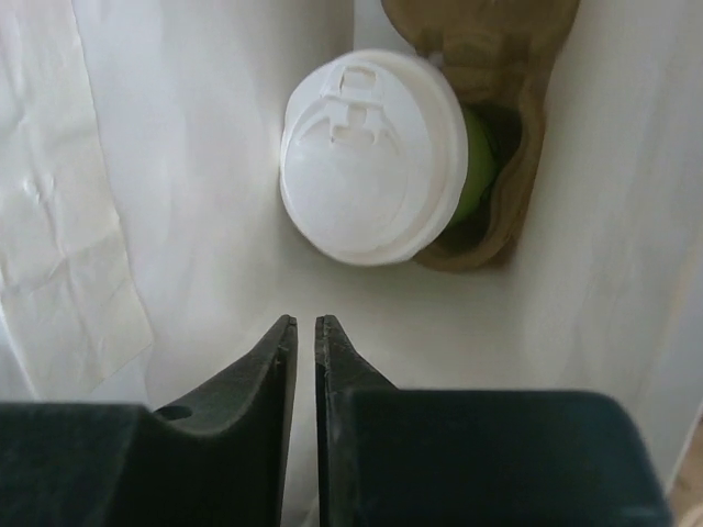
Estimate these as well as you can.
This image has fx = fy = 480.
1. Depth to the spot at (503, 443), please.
Roughly 32 mm from the viewpoint.
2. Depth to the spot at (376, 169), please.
Roughly 199 mm from the viewpoint.
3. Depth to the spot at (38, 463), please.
Roughly 29 mm from the viewpoint.
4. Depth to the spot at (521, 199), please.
Roughly 253 mm from the viewpoint.
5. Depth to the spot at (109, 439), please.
Roughly 34 mm from the viewpoint.
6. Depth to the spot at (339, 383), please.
Roughly 87 mm from the viewpoint.
